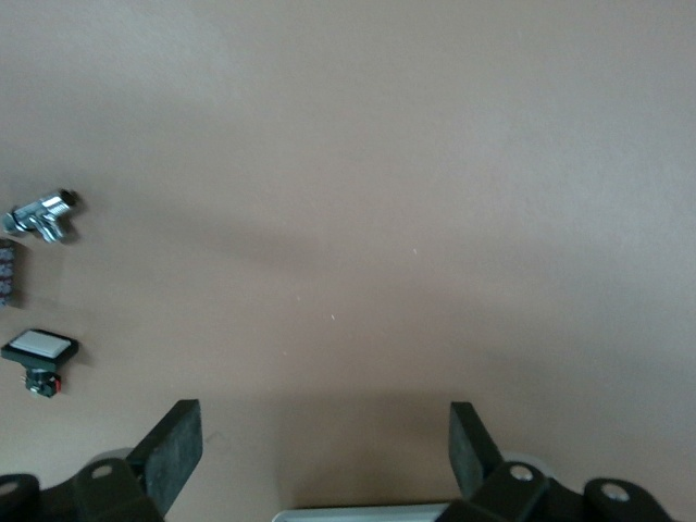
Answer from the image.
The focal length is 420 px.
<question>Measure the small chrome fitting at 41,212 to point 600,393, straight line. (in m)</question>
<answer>Looks like 0.529 metres.</answer>
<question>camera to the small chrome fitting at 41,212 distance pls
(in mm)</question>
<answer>I'd say 351 millimetres.</answer>
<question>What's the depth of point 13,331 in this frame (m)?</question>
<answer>About 0.403 metres.</answer>
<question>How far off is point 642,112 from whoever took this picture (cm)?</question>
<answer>It's 33.3 centimetres away.</answer>
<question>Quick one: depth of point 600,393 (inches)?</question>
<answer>Somewhere near 15.8 inches.</answer>
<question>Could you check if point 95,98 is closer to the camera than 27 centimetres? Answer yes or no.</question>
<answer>No.</answer>
